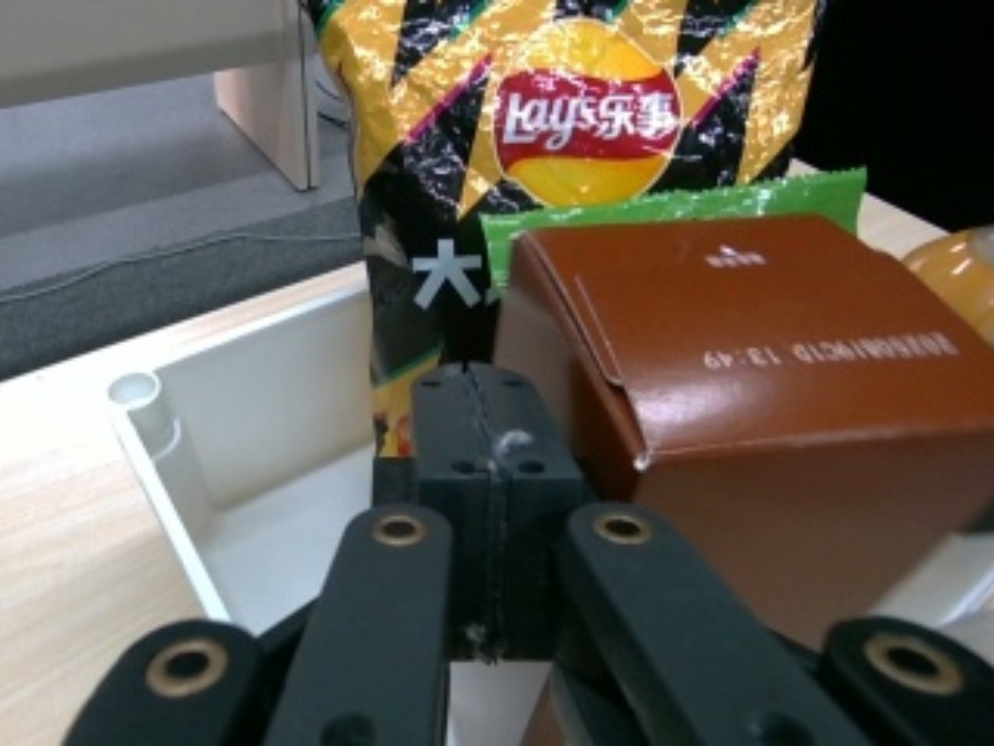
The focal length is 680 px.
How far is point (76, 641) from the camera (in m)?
0.241
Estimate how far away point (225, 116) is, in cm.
201.5
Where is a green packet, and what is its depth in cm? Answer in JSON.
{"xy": [821, 194], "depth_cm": 20.1}
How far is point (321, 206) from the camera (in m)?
1.691
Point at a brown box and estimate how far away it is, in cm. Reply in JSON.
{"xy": [781, 399], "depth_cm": 8.5}
